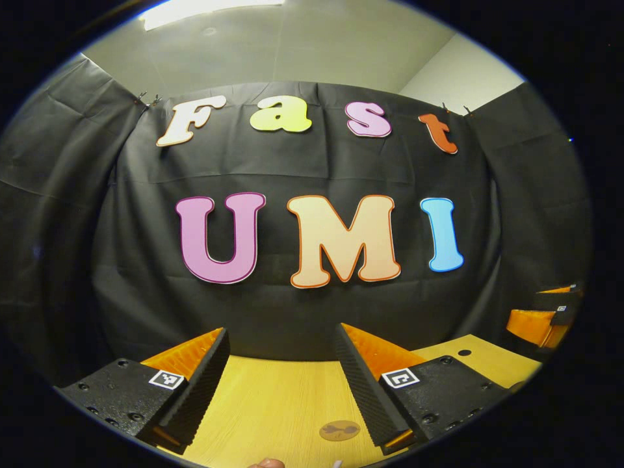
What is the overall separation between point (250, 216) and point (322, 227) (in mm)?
221

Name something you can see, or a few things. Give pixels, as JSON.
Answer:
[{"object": "coaster", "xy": [340, 430]}]

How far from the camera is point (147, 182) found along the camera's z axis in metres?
0.59

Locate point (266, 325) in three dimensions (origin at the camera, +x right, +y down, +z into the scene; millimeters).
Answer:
(-137, 332, 588)

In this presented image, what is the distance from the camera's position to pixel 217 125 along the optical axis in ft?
2.13

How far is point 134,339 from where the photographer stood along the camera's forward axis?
51.0 centimetres

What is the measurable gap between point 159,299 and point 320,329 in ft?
1.87

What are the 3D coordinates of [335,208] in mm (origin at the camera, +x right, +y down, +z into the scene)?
(74, -89, 635)

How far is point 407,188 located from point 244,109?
705 mm

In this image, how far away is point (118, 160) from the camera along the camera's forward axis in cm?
57.2

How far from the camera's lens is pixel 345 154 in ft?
2.22

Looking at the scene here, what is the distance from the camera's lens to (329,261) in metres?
0.62

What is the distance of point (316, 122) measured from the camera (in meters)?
0.67

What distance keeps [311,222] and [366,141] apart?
420 mm

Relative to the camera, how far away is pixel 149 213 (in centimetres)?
57.7
